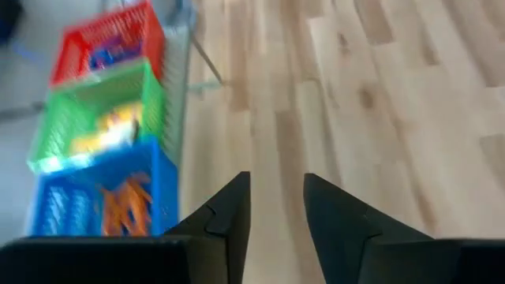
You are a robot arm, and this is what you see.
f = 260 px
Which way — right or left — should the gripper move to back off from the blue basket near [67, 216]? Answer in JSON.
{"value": "right"}
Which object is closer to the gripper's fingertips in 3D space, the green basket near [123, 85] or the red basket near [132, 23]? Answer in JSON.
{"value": "green basket"}
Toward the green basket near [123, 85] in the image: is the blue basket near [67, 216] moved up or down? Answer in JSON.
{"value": "up"}
